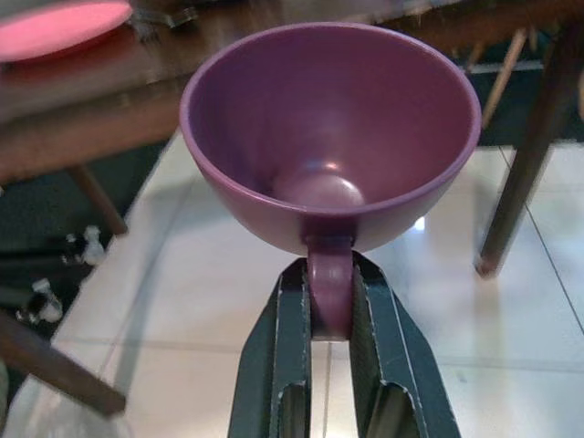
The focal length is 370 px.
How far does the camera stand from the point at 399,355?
70 millimetres

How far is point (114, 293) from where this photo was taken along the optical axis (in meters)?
0.94

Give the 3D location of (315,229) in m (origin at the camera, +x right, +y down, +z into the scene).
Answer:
(0.005, 0.003, 0.093)

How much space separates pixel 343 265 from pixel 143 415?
803 mm

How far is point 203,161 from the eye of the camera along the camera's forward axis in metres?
0.09

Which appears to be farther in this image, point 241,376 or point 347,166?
point 347,166

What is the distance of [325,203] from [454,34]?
36.5cm

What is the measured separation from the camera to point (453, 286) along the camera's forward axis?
0.84 meters

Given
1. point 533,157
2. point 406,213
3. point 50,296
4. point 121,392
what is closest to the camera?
point 406,213

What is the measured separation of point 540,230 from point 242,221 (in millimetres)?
1032

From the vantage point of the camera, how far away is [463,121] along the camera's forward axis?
101 millimetres

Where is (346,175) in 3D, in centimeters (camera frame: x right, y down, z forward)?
(2.2, -1.9, 16.8)

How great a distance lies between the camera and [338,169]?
6.67 inches

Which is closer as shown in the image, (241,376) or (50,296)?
(241,376)

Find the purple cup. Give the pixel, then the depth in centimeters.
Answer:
(330, 136), 16.5 centimeters

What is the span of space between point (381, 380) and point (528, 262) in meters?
0.96

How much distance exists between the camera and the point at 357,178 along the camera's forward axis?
0.17 meters

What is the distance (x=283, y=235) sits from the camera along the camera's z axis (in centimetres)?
10.1
